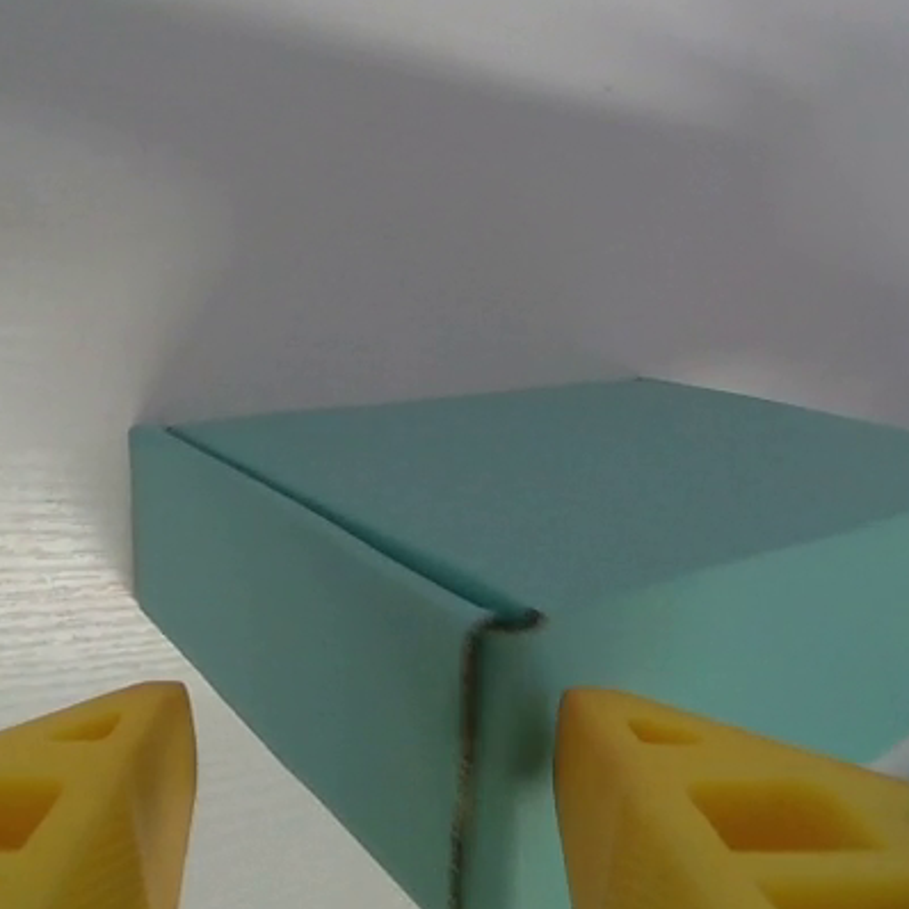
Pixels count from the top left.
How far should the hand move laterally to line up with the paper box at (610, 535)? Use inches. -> right by 1.2
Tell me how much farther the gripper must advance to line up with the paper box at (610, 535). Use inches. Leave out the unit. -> 1.2
